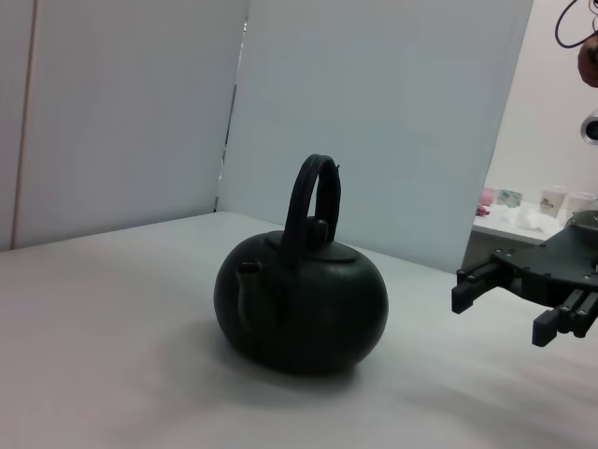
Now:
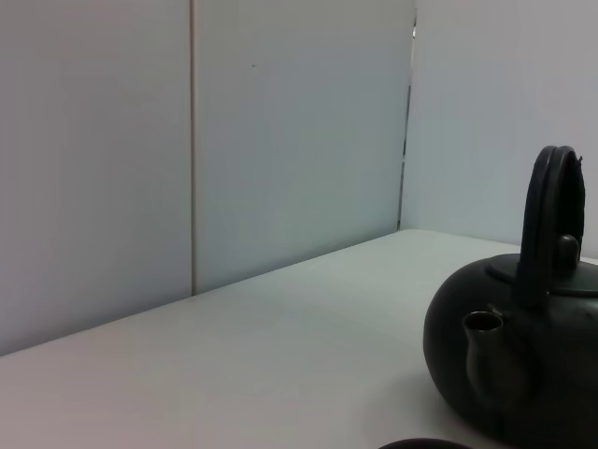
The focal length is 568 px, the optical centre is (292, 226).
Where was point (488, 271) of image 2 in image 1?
[265, 241]
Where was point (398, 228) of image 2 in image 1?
[215, 210]
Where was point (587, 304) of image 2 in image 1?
[324, 266]
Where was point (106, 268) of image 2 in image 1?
out of view
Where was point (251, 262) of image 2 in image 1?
[74, 224]
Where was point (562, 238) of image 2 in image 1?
[318, 221]
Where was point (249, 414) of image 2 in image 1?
[64, 342]
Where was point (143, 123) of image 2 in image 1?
out of view
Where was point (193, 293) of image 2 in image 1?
[12, 247]
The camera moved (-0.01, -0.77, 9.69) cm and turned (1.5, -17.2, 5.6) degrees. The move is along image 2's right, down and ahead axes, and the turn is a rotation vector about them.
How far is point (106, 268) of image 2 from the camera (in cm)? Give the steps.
Same point in image 1: out of view, so can't triangulate
Estimated depth: about 45.1 cm
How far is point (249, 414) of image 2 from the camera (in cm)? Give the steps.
Same point in image 1: (64, 342)
Lens distortion: small
Corrected for the turn = (64, 342) rotated by (-1.5, 17.2, -5.6) degrees = (257, 362)
Parallax in y = 362 - 414 = -52 px
Pixels from centre = 362 - 226 = 136 px
Depth = (focal length * move down - pixels from centre * move ahead) / parallax = (568 * (-0.77) - 136 * 9.69) / (-52) = (-437.36 - 1317.84) / (-52) = -1755.2 / (-52) = 33.8 cm
